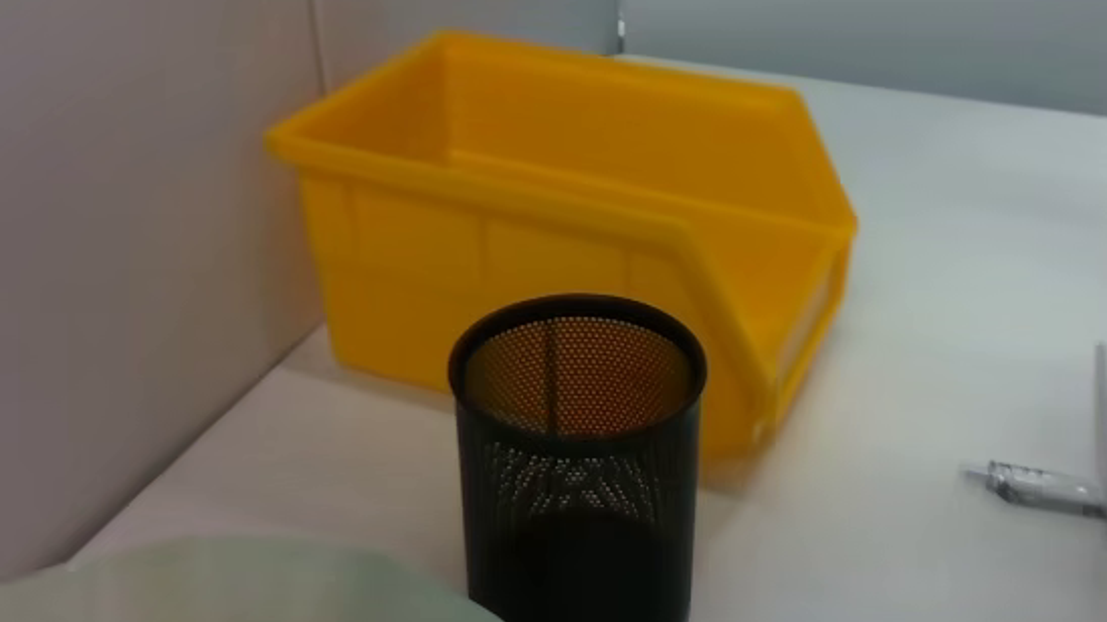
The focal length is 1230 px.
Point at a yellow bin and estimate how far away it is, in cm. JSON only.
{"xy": [598, 164], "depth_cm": 59.4}
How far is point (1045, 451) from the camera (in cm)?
52.4
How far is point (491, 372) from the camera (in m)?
0.422
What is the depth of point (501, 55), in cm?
59.2
